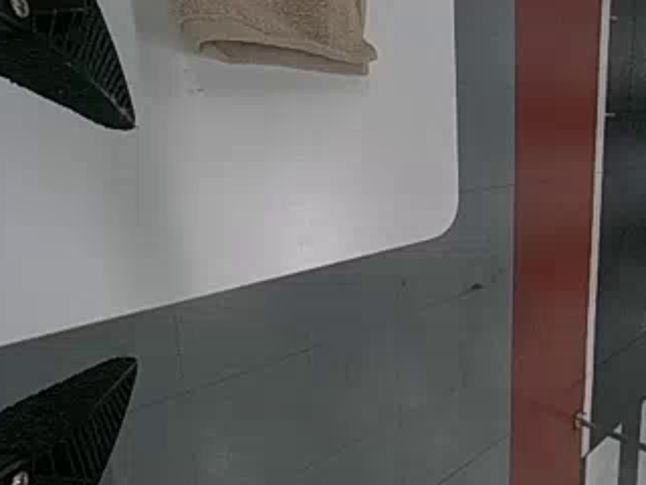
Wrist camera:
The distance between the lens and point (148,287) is 27.5 centimeters.
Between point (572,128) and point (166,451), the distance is 231.6 centimeters.
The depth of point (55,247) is 24.1 centimeters.
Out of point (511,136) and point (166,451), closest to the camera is point (166,451).
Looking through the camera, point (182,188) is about 28.1 centimeters away.
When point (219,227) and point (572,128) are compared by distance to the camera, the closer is point (219,227).
